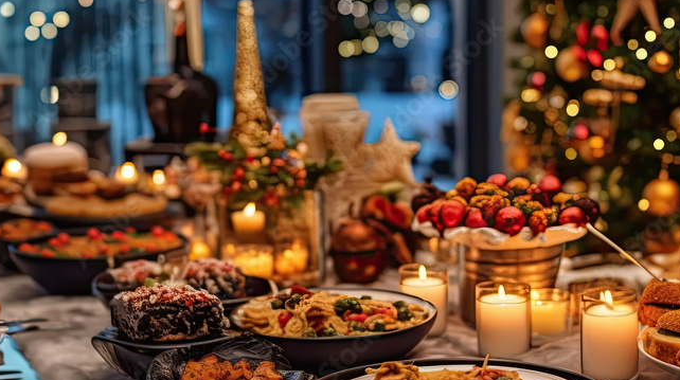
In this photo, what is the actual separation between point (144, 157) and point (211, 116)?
2.75ft

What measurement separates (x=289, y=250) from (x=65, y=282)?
509 mm

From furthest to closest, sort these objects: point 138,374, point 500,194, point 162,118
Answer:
point 162,118
point 500,194
point 138,374

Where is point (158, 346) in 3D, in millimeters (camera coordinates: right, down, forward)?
(-275, 238, 1366)

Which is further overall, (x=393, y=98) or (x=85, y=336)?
(x=393, y=98)

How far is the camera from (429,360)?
1.35 m

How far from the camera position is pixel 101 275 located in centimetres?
184

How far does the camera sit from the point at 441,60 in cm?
552

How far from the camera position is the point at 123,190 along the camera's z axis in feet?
8.71

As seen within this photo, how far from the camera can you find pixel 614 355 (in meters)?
1.36

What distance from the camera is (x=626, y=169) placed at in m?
3.55

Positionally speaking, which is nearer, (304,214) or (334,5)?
(304,214)

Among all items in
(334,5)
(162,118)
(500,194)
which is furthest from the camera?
(334,5)

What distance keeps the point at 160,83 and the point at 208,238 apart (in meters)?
0.59

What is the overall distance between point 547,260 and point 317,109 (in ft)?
2.85

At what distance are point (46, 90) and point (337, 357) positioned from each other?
143 inches

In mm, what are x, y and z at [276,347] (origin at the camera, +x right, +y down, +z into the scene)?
(-95, 238, 1351)

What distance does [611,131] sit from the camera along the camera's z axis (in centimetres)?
352

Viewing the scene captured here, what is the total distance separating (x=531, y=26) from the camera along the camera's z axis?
3.78 meters

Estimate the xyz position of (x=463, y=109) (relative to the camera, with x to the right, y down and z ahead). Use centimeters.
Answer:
(76, -50, 551)

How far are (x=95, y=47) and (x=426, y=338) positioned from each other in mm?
3480

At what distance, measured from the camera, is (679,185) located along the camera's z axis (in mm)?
3534

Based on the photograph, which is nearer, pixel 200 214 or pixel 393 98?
pixel 200 214
